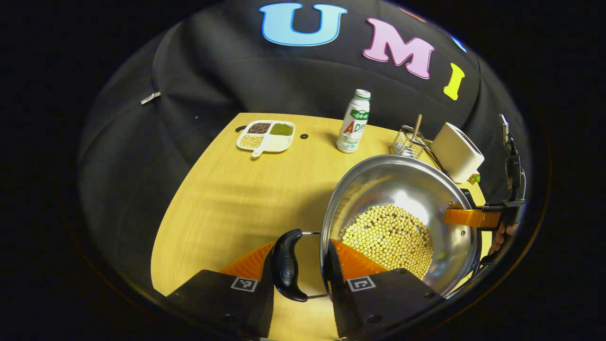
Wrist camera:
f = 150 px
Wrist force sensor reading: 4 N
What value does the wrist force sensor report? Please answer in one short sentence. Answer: The wrist force sensor reports 4 N.
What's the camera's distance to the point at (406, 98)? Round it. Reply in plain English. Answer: 52 cm from the camera.
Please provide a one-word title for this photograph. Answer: Beans
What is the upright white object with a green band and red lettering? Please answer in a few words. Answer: A plastic drink bottle
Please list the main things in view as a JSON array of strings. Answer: ["table", "metal pan with a black handle", "small round yellow items", "divided white dish", "white bottle", "wire holder", "white box-like object", "colourful letters", "black cloth", "gripper fingers"]
